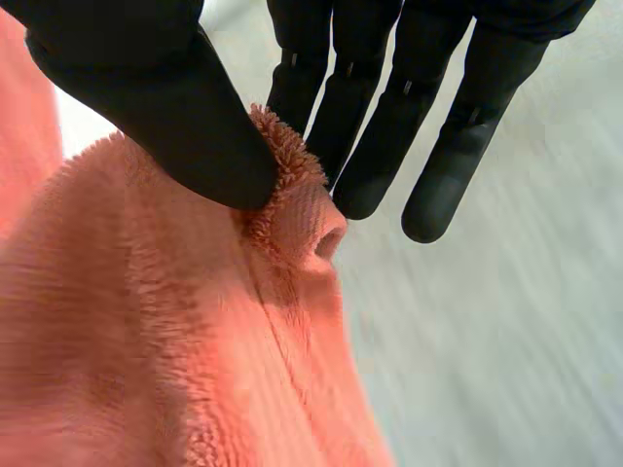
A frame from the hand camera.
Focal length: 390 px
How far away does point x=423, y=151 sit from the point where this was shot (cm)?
61.0 cm

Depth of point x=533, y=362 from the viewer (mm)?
518 mm

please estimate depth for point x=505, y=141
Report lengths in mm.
565 mm

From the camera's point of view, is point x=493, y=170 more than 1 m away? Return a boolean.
False

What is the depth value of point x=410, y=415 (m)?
0.567 m

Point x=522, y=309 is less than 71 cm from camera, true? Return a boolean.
True

